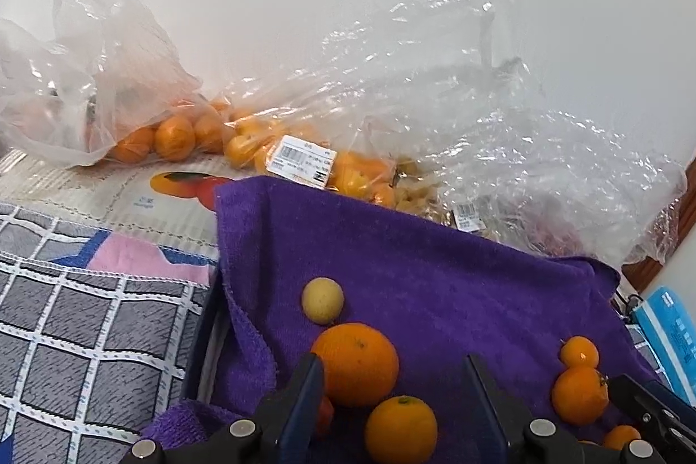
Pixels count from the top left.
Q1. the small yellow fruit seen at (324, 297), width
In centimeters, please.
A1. I'd estimate 2.3 cm.

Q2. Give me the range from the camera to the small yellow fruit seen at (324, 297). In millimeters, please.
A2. 180 mm from the camera.

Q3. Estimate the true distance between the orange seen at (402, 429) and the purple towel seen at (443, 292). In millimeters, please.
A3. Around 143 mm, point to point.

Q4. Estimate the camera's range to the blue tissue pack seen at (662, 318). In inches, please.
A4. The depth is 12.7 in.

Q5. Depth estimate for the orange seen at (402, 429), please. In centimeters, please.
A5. Approximately 12.8 cm.

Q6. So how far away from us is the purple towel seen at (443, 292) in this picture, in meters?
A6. About 0.258 m.

